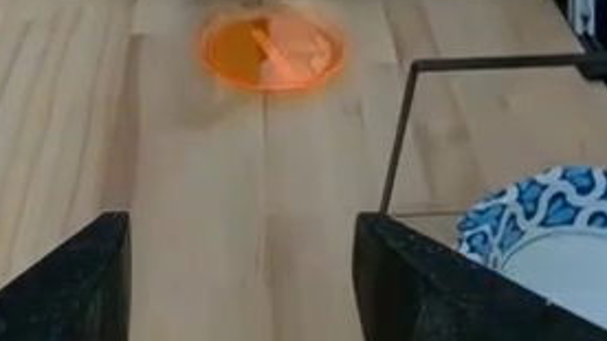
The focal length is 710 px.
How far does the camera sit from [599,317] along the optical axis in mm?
458

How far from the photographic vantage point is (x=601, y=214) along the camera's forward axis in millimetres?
481

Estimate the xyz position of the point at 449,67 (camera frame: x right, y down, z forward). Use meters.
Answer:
(0.086, -0.063, 0.444)

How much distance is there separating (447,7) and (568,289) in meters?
0.44

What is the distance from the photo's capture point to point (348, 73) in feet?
2.38

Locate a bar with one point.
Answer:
(537,60)

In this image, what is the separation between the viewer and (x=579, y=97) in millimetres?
726

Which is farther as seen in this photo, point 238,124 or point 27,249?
point 238,124

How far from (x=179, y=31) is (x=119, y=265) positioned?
27.23 inches

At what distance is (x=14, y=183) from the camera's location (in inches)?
22.80

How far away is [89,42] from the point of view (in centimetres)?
72.8

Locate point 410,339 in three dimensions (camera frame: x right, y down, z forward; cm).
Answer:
(1.2, 2.0, 9.1)

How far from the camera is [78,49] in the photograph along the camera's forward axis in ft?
2.35

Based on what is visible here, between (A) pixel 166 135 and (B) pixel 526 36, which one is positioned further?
(B) pixel 526 36

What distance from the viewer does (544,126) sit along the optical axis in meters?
0.69

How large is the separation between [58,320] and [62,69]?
67.1 centimetres

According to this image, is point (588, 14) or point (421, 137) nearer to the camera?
point (421, 137)

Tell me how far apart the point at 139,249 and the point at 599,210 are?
0.32 metres
